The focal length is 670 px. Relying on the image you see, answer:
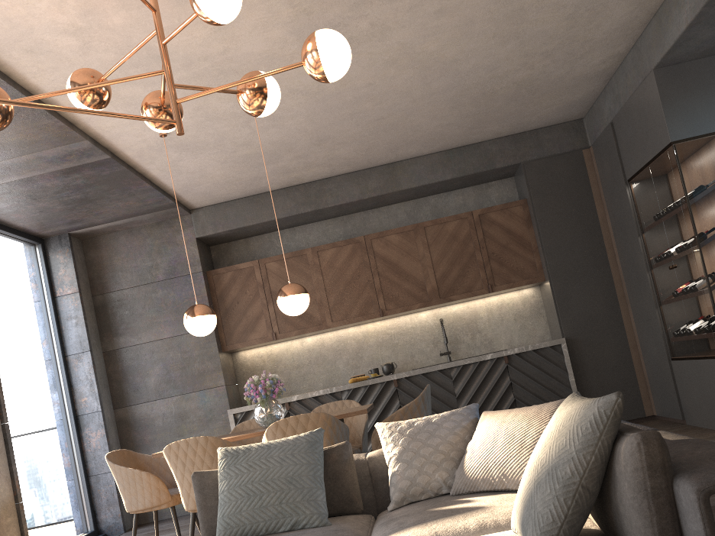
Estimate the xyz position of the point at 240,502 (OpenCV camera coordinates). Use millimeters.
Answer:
(-516, 1027, 2879)

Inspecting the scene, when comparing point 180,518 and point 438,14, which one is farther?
point 180,518

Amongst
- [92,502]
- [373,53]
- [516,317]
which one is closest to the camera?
[373,53]

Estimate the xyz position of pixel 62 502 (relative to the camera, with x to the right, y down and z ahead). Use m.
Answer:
(-2.68, 2.11, 5.93)

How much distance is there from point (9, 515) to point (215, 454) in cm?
199

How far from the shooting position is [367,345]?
7.21 m

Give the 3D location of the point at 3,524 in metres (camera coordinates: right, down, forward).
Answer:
(-2.52, 1.82, 4.65)

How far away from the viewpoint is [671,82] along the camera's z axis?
203 inches

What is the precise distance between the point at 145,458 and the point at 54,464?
1.56 meters

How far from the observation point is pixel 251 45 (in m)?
4.21

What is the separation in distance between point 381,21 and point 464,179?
302 cm

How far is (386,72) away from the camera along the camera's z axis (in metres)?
4.97

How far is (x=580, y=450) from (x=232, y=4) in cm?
193

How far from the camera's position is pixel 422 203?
7.40 meters

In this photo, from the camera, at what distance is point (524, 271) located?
686 centimetres

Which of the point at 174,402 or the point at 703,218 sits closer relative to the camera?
the point at 703,218

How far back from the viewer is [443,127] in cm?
632

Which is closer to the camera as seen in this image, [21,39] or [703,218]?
[21,39]

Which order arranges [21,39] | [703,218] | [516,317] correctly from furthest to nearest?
1. [516,317]
2. [703,218]
3. [21,39]

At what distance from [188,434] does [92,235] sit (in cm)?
228

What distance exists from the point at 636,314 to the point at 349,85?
11.4 feet

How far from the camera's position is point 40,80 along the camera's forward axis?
408 centimetres

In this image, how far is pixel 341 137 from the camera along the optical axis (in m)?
6.02
